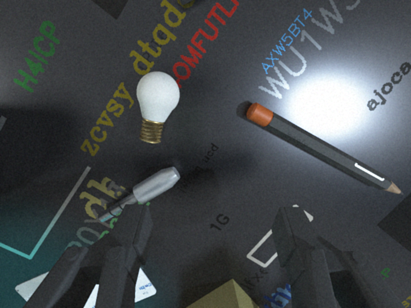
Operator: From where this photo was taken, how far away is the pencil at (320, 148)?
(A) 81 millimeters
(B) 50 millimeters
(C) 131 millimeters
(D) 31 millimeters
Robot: C
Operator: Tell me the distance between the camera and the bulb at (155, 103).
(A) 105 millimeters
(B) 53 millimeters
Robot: A
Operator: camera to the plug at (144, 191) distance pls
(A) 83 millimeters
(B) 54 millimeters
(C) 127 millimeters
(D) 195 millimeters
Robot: C
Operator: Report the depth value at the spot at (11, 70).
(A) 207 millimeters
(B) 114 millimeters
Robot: B
